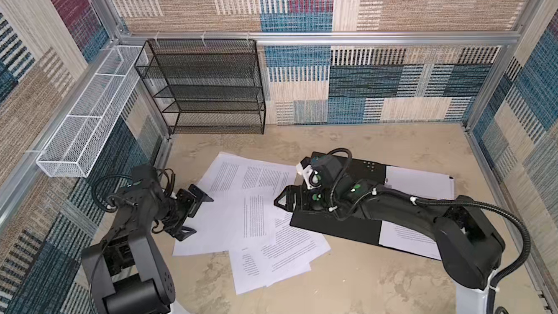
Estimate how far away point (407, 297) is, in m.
0.835
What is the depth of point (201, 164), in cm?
114.3
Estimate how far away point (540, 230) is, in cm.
91.4
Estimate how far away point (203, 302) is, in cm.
83.3
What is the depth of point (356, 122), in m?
1.273
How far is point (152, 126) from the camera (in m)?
1.181
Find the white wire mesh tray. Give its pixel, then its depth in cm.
(122, 69), 91.5 cm
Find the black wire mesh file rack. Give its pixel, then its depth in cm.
(199, 85), 112.3 cm
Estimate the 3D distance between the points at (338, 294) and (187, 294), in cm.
40.3
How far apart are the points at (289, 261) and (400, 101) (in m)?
0.711
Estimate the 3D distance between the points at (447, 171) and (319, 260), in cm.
54.6
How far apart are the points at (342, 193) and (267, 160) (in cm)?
46.4
